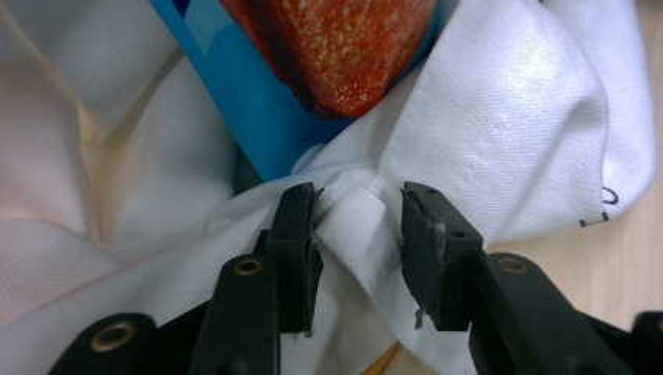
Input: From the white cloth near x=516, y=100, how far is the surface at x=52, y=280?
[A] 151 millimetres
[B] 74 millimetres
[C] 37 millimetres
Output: A
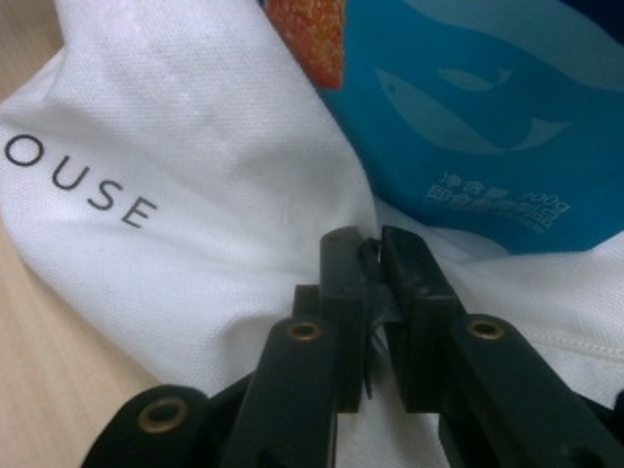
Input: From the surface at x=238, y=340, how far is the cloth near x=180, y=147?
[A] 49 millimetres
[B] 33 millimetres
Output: A
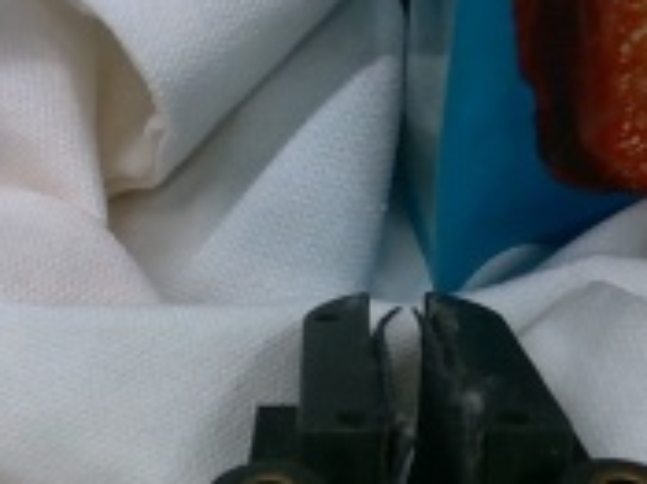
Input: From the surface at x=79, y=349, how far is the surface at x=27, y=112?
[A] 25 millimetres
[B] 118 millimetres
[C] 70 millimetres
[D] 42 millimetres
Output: C
